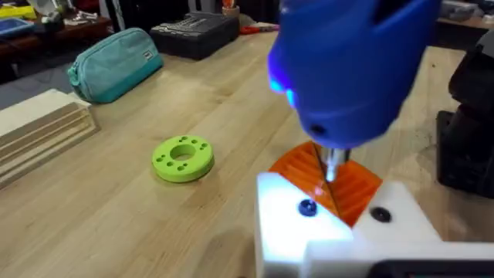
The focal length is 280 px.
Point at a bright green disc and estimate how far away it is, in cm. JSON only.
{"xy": [182, 155], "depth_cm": 43.6}
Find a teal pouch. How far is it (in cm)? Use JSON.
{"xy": [117, 62], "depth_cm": 58.7}
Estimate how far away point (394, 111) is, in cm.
9.6
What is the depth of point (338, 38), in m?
0.077
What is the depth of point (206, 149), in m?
0.419
